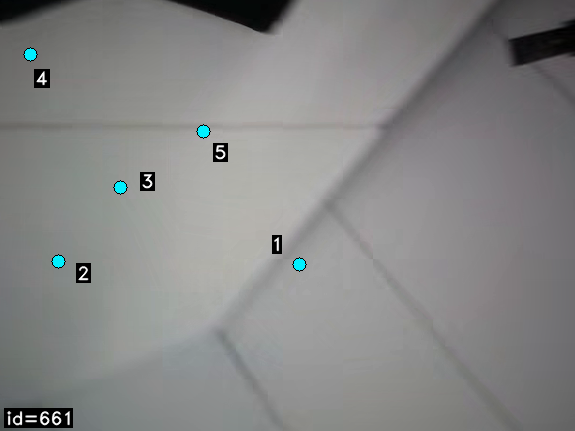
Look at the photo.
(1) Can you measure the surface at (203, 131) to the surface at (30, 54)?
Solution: 20.4 centimetres
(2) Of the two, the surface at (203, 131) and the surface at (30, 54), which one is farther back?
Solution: The surface at (203, 131)
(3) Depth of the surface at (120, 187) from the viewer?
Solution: 54.2 centimetres
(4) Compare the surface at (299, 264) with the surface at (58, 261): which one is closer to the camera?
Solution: The surface at (58, 261)
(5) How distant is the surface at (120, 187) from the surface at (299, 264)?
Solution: 58.3 centimetres
